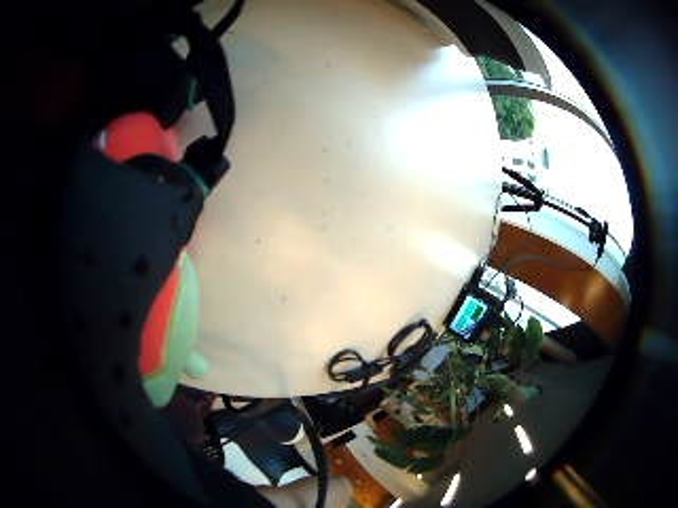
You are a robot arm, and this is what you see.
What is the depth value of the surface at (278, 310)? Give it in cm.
Estimated at 9 centimetres.
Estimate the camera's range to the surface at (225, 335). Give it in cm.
It's about 8 centimetres away.
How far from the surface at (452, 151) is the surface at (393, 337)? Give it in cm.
I get 24 centimetres.
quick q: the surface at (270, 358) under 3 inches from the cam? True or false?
false
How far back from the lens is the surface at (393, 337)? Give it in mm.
Estimated at 196 millimetres.
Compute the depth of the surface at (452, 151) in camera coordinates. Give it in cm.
Estimated at 13 centimetres.
